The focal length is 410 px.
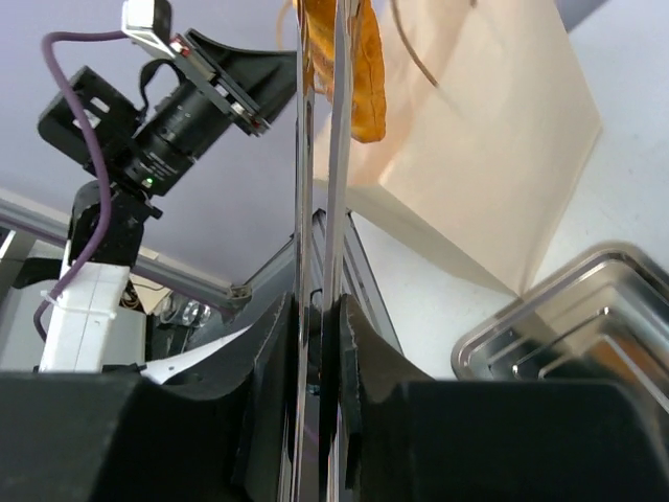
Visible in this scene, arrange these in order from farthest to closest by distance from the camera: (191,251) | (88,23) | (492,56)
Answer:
(191,251), (88,23), (492,56)

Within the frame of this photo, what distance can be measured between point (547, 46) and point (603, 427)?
478 mm

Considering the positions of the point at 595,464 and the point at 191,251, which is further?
the point at 191,251

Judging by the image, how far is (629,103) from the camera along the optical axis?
532mm

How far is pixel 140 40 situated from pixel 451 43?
276mm

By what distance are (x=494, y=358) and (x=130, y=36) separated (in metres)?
0.534

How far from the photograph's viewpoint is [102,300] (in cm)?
40.9

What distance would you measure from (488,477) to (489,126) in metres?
0.403

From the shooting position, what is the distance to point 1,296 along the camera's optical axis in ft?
2.724

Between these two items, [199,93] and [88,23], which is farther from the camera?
[88,23]

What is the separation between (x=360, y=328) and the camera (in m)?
0.108

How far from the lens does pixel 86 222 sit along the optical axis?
1.222 feet

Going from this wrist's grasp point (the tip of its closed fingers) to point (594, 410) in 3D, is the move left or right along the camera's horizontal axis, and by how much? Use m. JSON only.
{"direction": "right", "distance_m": 0.027}

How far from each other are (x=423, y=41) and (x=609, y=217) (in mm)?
338

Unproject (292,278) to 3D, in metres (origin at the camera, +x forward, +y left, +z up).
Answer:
(0.864, 0.090, -0.045)

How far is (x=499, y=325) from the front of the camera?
53.0 cm

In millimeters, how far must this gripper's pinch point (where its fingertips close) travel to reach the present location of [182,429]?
106

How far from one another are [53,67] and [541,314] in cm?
55.4

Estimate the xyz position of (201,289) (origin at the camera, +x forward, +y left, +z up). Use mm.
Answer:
(894, 292, -70)

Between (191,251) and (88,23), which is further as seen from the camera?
(191,251)

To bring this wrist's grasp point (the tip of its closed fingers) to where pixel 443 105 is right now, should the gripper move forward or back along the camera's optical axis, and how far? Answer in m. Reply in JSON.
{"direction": "forward", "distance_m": 0.191}

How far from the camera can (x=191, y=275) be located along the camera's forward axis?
0.890m

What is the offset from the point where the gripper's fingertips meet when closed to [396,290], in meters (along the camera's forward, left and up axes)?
(0.521, -0.107, -0.037)

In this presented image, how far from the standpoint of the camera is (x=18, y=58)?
54.1 cm

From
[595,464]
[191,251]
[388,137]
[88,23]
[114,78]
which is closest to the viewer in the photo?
[595,464]

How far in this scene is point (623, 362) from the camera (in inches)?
16.89

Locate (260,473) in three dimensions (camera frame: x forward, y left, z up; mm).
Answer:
(72, 13, -38)
